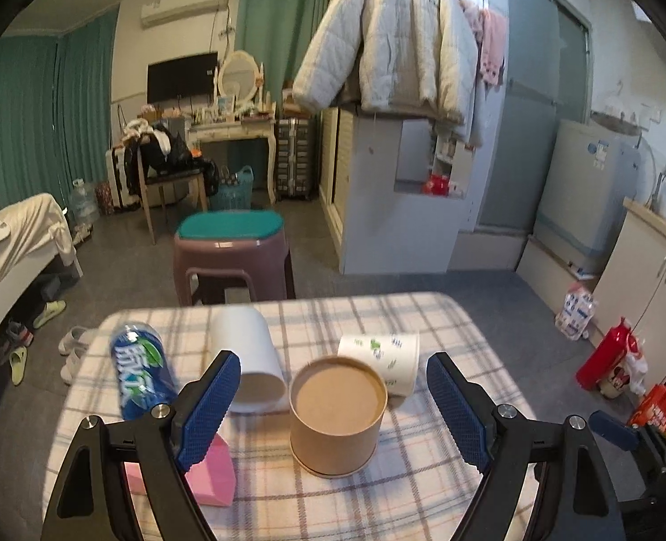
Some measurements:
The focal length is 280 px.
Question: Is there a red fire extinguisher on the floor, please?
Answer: Yes, there is a red fire extinguisher on the floor at the right.

Question: How far away from the viewer does the printed cup seen at 383,362 sit (cm)?
Answer: About 25.2 centimeters

Question: how far is the white cup seen at 249,359 from the pink box seen at 208,476 in real life
In cm, please.
Answer: About 11.2 centimeters

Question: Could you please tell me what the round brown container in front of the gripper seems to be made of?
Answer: It seems to be made of paper or cardboard.

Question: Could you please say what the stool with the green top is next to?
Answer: The stool is next to the table with the checked cloth, just behind it.

Question: In terms of depth, which comes first from the camera: the white cup seen at 249,359 or the spot at pixel 461,100?
Answer: The white cup seen at 249,359

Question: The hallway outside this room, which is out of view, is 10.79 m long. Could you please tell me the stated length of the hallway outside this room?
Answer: 10.79 m

